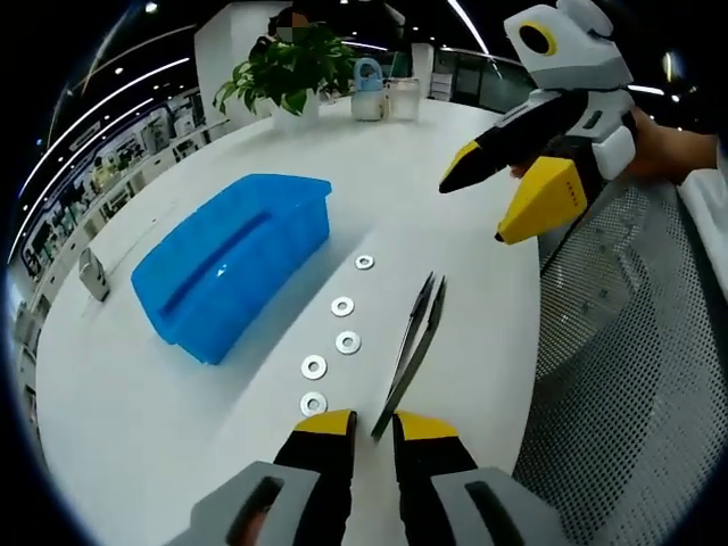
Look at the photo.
I want to know how far the spot at pixel (455,108) is from the camera.
33.0 inches.
What's the z-distance of the spot at pixel (291,149) from the camera?
16.2 inches.
Tell me how far into the scene the spot at pixel (297,221) sits, measured from the camera.
6.5 inches.
The spot at pixel (372,340) and the spot at pixel (521,347): distance?
4.2 inches.
Depth estimate for the spot at pixel (197,428), please.
4.3 inches.
how much farther is the spot at pixel (461,130) compared to the spot at pixel (521,347)
14.5 inches.
What is the distance between the spot at pixel (197,428) and the spot at pixel (455,108), measured point to point?
51.2 inches.
Depth reading at the spot at pixel (372,340)?
6.0 inches.
